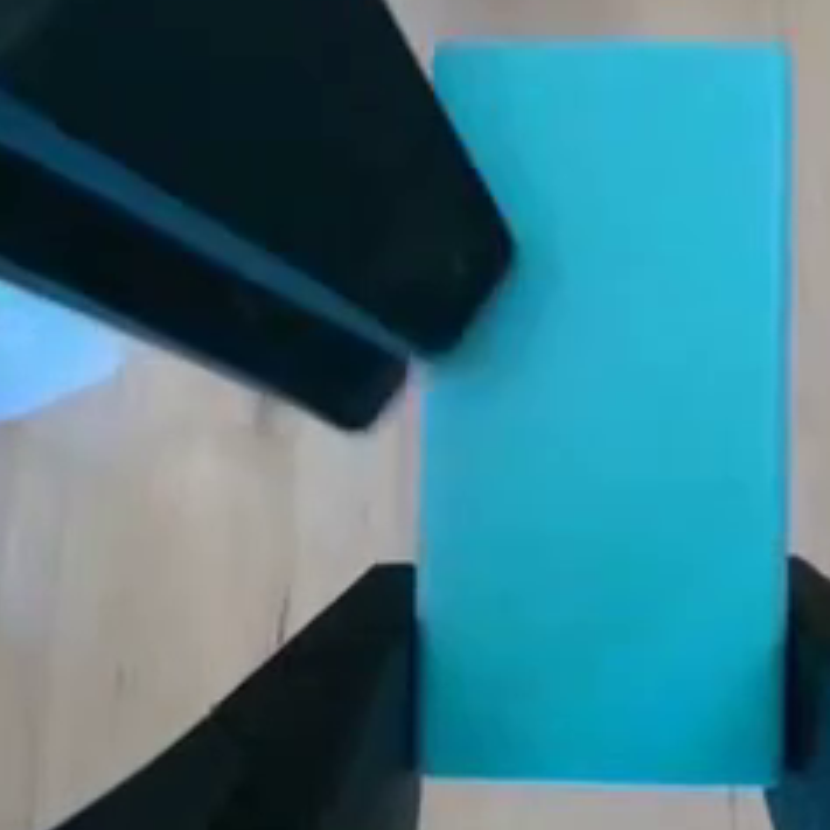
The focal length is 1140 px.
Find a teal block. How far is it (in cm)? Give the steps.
Pixel: (604, 407)
Endpoints: (604, 40), (604, 782)
Size in pixels = 782 - 40 = 742 px
Actual size ~ 6.2 cm
Depth = focal length * actual size / size in pixels = 1140 * 6.2 / 742 = 9.5 cm
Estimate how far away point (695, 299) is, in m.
0.094
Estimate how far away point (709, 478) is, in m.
0.094
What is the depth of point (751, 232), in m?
0.094
